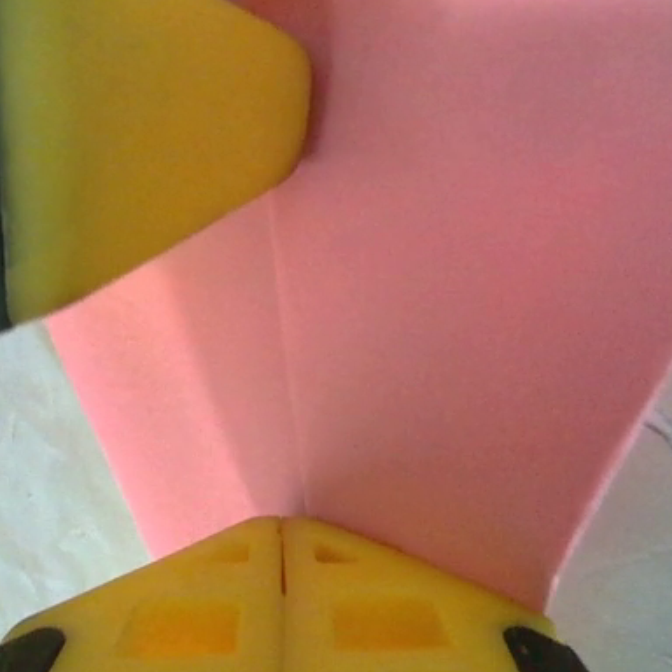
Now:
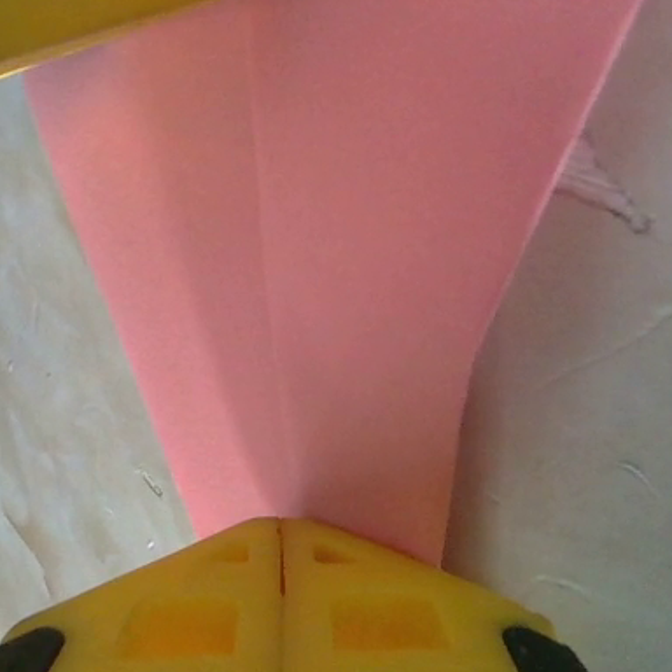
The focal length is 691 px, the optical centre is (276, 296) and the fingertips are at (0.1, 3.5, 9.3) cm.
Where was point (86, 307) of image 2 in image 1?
[74, 431]
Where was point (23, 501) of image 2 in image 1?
out of view
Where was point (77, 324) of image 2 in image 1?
[63, 447]
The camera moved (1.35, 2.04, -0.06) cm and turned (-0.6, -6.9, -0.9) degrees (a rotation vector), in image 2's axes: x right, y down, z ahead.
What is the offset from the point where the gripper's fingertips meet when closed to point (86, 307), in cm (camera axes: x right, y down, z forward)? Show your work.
In image 1: (74, 431)
Lens distortion: small
With the camera's turn undone = (74, 431) rotated by (0.6, 6.9, 0.9) degrees = (160, 417)
Disparity in y = 417 - 307 = 110 px
Pixels from centre = 417 - 296 = 121 px
Depth = (focal length * move down - pixels from centre * move ahead) / disparity = (691 * 2.04 - 121 * (-0.06)) / 110 = (1409.64 - (-7.26)) / 110 = 1416.9 / 110 = 12.9 cm
Right of the camera = (x - centre x) * depth / focal length = (86 - 276) * 12.9 / 691 = -3.5 cm
Down from the camera = (y - centre y) * depth / focal length = (307 - 296) * 12.9 / 691 = 0.2 cm
Offset = (right, down, depth) - fingertips = (-3.5, 0.2, 12.9) - (0.1, 3.5, 9.3) = (-3.6, -3.3, 3.6) cm
If I closed now, would that point be between the fingertips? no
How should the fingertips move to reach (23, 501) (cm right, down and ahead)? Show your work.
In image 1: out of view, so can't triangulate
Depth ≈ 15.4 cm
Right of the camera = (x - centre x) * depth / focal length = (23 - 276) * 15.4 / 691 = -5.6 cm
Down from the camera = (y - centre y) * depth / focal length = (501 - 296) * 15.4 / 691 = 4.6 cm
Offset = (right, down, depth) - fingertips = (-5.6, 4.6, 15.4) - (0.1, 3.5, 9.3) = (-5.7, 1.1, 6.1) cm
If I closed now, would that point be between the fingertips? no
